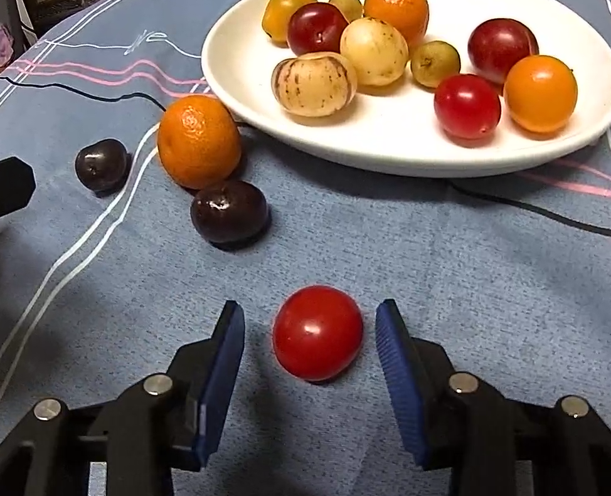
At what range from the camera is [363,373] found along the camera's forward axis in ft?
0.401

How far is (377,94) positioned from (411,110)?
23mm

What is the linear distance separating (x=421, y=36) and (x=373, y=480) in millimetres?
222

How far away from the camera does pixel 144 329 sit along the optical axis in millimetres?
146

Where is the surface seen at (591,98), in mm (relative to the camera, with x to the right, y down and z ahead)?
(153, -76, 152)

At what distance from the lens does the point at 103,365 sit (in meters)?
0.135

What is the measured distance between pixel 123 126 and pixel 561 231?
0.250m

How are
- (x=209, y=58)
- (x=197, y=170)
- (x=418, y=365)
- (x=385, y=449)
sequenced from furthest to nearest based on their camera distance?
(x=209, y=58) → (x=197, y=170) → (x=385, y=449) → (x=418, y=365)

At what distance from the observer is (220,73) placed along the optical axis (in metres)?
0.188

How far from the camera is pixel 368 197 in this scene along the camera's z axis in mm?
157

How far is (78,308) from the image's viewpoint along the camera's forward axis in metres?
0.152

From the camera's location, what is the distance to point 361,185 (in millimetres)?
161

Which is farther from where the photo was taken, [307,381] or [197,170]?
[197,170]

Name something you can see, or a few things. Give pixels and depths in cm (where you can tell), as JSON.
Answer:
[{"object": "black cord", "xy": [599, 229]}, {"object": "red tomato", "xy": [317, 332], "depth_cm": 11.3}, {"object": "white oval plate", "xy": [593, 130], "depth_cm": 12.0}]

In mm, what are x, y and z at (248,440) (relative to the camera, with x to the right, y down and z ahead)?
(-19, 64, 116)

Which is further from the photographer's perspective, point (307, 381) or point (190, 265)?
point (190, 265)

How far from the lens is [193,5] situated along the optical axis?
1.087 feet

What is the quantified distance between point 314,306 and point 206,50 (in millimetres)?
161
